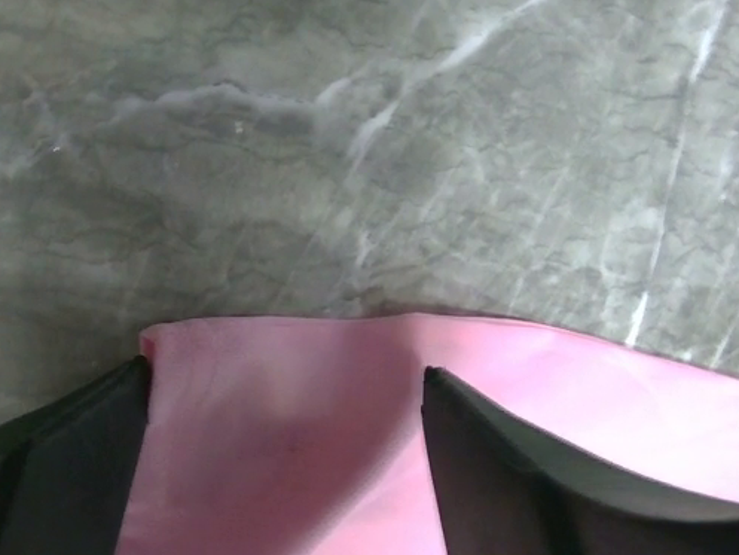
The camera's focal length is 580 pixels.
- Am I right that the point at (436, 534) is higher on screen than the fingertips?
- No.
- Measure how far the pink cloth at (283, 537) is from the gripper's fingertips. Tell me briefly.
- Distance from the fingertips to the pink cloth: 56 mm.
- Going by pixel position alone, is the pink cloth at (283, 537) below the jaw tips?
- Yes.
